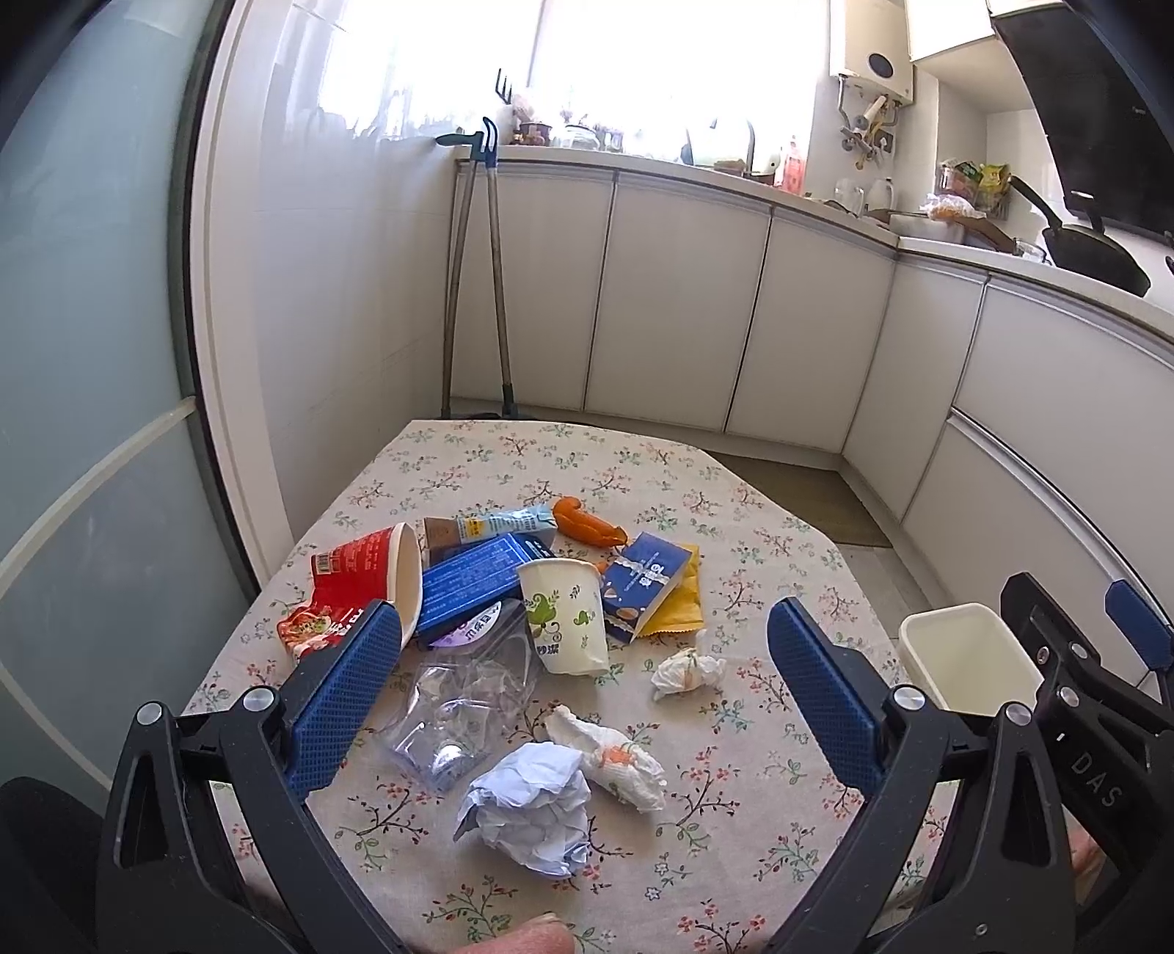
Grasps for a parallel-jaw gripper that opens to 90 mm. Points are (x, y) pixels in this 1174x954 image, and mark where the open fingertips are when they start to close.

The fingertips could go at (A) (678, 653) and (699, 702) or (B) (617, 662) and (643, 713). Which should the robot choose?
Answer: A

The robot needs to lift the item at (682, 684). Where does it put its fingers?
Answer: [[674, 646], [708, 710]]

